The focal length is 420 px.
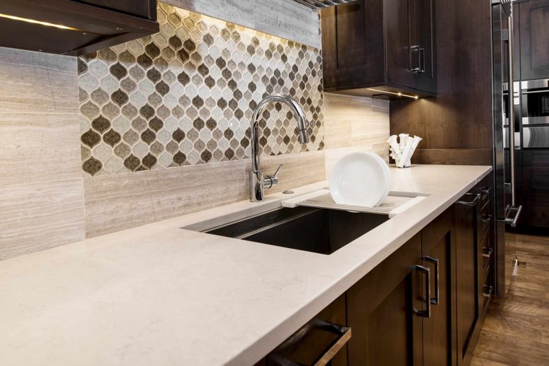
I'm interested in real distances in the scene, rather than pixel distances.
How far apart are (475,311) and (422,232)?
3.77ft

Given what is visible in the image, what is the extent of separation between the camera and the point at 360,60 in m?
2.13

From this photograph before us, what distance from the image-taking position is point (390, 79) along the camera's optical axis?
2104mm

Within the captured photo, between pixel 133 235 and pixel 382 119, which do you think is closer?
pixel 133 235

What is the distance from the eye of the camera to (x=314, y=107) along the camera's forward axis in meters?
2.11

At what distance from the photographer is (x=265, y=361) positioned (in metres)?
0.57

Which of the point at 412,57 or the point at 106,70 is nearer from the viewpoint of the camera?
the point at 106,70

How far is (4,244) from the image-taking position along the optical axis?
36.9 inches

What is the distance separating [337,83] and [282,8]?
523 mm

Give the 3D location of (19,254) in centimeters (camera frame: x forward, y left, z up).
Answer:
(97, 59, -17)

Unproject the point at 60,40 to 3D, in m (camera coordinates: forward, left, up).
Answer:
(0.89, 0.46, 0.30)

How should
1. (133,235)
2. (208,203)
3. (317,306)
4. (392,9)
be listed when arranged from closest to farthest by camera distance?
(317,306) → (133,235) → (208,203) → (392,9)

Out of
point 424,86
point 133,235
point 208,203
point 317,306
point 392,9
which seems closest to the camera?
point 317,306

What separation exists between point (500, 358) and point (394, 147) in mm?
1381

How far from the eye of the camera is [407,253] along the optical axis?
44.3 inches

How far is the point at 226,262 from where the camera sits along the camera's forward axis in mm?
858

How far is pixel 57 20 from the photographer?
729 mm

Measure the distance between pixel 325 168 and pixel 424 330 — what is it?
3.55 feet

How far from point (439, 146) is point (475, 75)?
515 mm

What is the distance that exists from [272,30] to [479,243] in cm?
150

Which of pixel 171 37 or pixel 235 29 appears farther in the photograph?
pixel 235 29

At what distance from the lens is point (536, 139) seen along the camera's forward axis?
4012mm

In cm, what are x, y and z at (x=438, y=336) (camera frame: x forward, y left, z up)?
(142, -56, -52)
